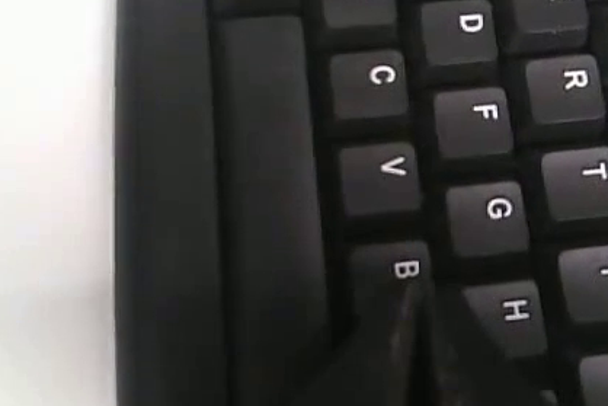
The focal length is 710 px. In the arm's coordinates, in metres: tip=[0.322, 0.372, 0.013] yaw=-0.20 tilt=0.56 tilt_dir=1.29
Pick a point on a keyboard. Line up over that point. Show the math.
Keyboard: at (525, 80)
Where the gripper would land: (417, 373)
Error right in the image ≈ 0.020 m
Error up in the image ≈ 0.056 m
Image right, in the arm's axes = (cos(yaw), sin(yaw)) = (cos(-0.20), sin(-0.20)) = (0.980, -0.199)
Image up, in the arm's axes = (-sin(yaw), cos(yaw)) = (0.199, 0.980)
Move = error right · image right + error up · image up = 0.020 · (0.980, -0.199) + 0.056 · (0.199, 0.980) = (0.031, 0.051) m
Goal = tip + move = (0.322, 0.372) + (0.031, 0.051) = (0.353, 0.423) m
Distance to move = √(0.031² + 0.051²) = 0.060 m
Lined up to begin with (within 0.02 m)? 0.060 ≥ 0.02, so no
